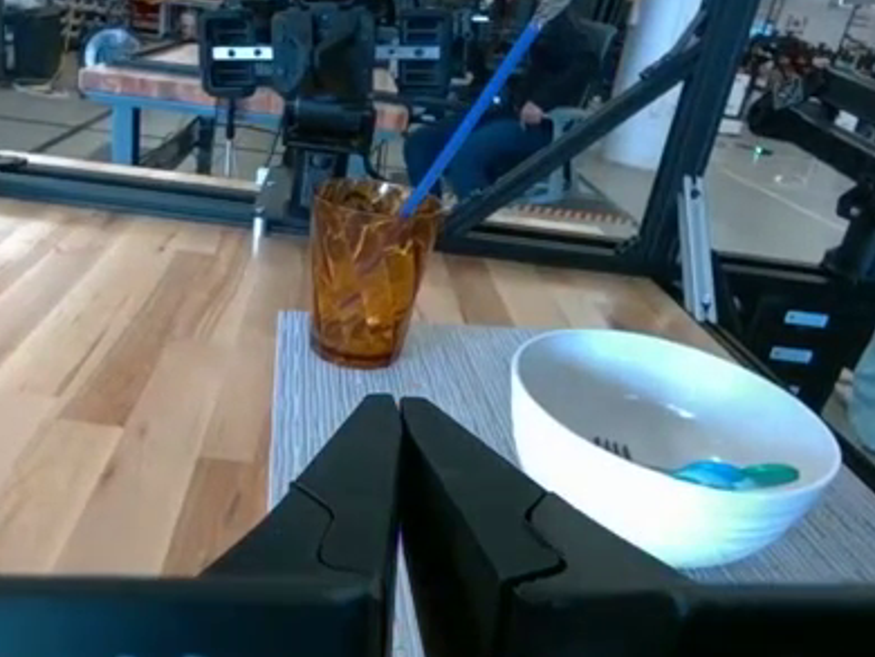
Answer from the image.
If the camera swivels sideways, in which direction, right or left, does the white bowl at pixel column 629, row 389 get centred before it is lost?
[a] right
[b] left
[a]
Is a right pan the correct fix for the white bowl at pixel column 629, row 389 being off-centre?
[a] yes
[b] no
[a]
